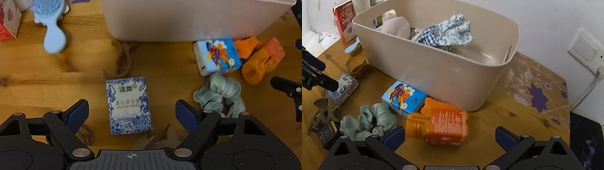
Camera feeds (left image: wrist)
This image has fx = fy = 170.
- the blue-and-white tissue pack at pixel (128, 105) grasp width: 5cm.
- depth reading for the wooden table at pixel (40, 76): 22cm.
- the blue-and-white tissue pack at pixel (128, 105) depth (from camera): 19cm.
